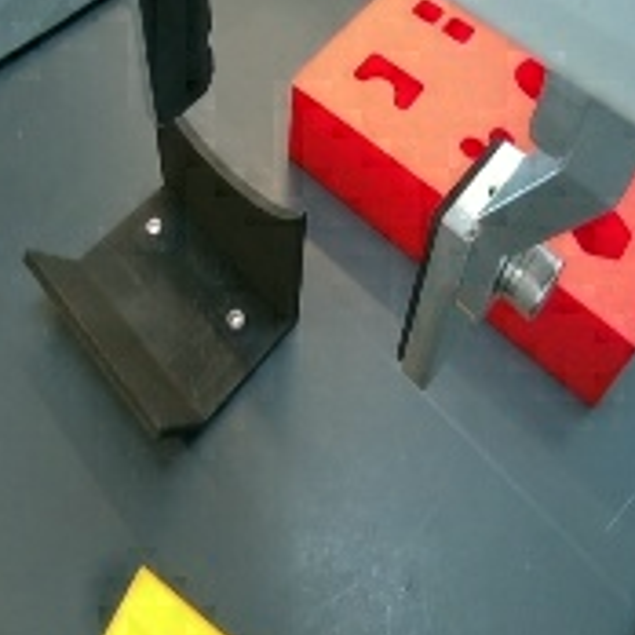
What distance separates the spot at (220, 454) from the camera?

307 mm.

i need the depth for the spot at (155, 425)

270 mm.

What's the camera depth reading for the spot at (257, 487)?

301 mm.

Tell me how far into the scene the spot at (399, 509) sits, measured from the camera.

304 mm.

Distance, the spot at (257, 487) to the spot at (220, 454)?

24 mm.

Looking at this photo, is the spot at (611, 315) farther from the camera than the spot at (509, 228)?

Yes.

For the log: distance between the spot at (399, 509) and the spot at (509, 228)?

216 mm.

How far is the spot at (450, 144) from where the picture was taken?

352 mm.

